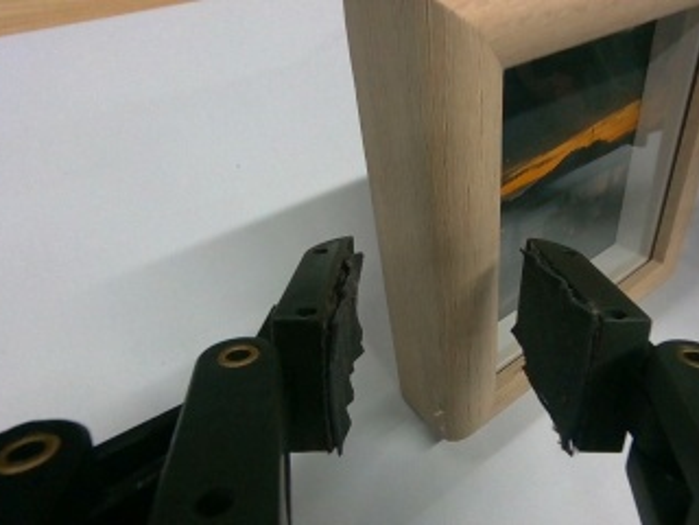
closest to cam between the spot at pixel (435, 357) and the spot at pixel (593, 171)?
It's the spot at pixel (435, 357).
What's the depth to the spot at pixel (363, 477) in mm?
144 mm.
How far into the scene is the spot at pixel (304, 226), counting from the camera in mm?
201 mm or so.
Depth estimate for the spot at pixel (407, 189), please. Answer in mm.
Approximately 88 mm.
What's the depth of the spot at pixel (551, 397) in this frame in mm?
I'd say 84 mm.
